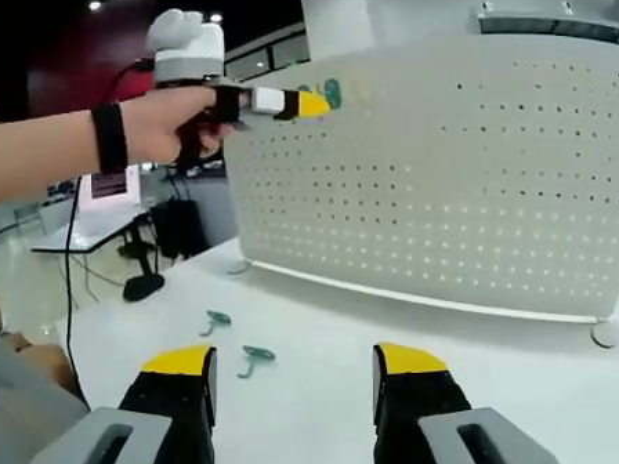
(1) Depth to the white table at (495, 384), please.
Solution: 9.5 inches.
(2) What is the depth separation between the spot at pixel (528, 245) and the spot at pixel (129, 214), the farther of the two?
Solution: 16.6 inches.
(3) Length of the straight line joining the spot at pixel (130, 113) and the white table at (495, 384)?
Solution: 17.3 inches.
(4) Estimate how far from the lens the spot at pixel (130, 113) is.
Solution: 7.4 inches.
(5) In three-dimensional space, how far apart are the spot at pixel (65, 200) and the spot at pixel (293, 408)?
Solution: 168.7 inches.
